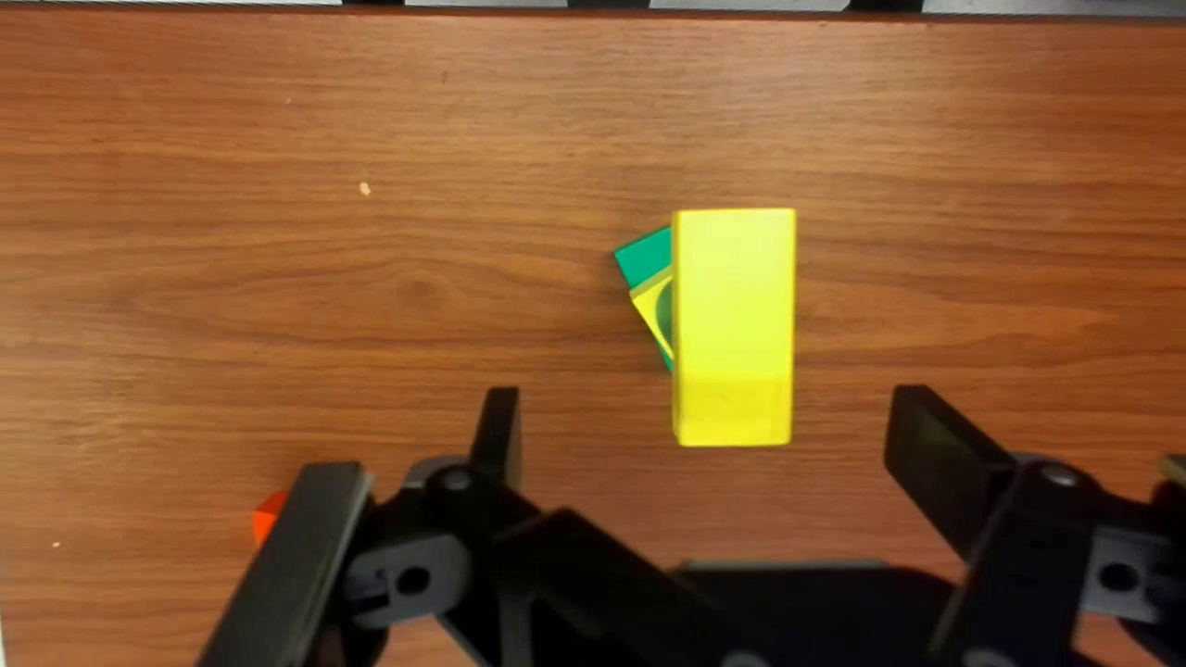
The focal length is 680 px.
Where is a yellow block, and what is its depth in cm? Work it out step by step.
Location: (735, 325)
Endpoints: (733, 210), (733, 445)
Span in pixels = 445 - 210 = 235 px
Real span ≈ 6.2 cm
Distance = focal length * real span / span in pixels = 680 * 6.2 / 235 = 17.9 cm
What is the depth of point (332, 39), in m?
0.284
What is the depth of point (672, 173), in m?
0.289
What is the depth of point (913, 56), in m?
0.280
